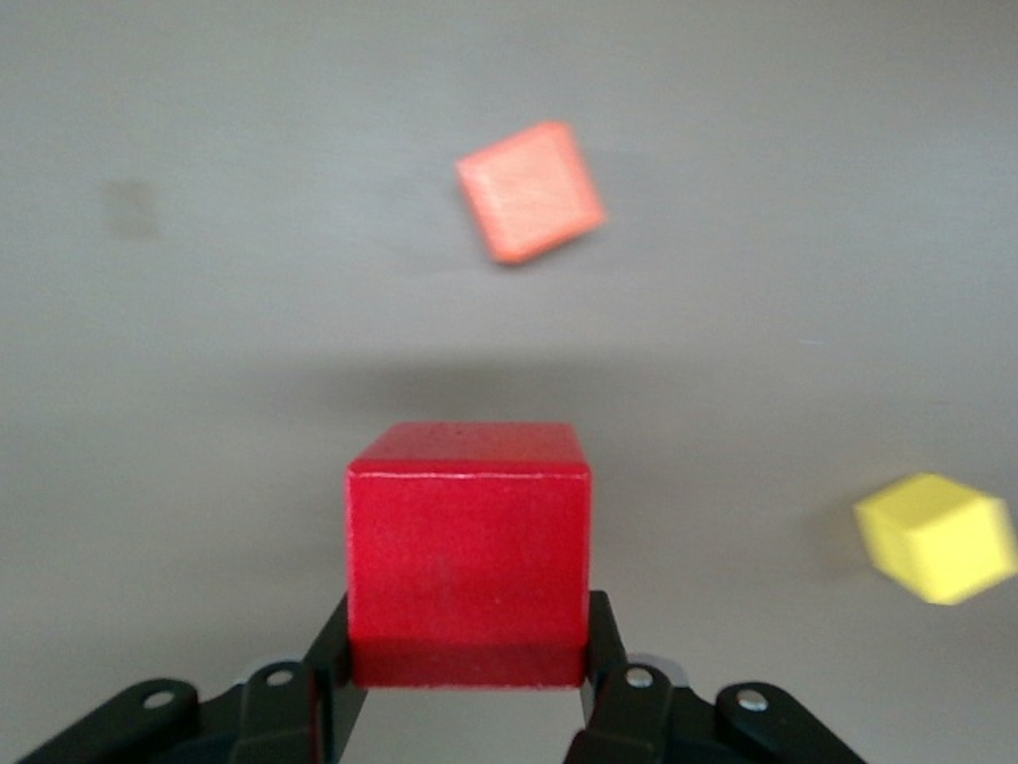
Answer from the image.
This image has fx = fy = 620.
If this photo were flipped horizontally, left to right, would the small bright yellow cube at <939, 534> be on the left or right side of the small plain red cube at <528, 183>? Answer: left
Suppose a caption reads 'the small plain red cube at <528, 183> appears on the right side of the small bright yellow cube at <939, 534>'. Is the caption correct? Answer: no
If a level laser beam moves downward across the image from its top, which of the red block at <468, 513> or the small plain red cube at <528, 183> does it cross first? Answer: the small plain red cube
